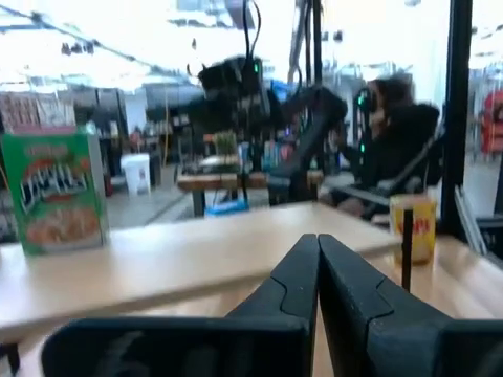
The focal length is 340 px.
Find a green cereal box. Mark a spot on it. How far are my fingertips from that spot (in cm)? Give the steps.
Where the fingertips would meet: pixel (320, 250), depth ~ 11.0 cm
Green cereal box: pixel (52, 161), depth ~ 33.2 cm
Ahead = object depth - fingertip depth = 33.2 - 11.0 = 22.2 cm
Right of the fingertips ~ -24.4 cm
Down from the fingertips ~ -4.8 cm
Distance = sqrt(ahead**2 + right**2 + down**2) = sqrt(22.2**2 + (-24.4)**2 + (-4.8)**2) = 33.3 cm
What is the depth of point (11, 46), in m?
4.33
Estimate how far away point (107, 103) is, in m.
4.83
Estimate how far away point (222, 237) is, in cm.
38.2
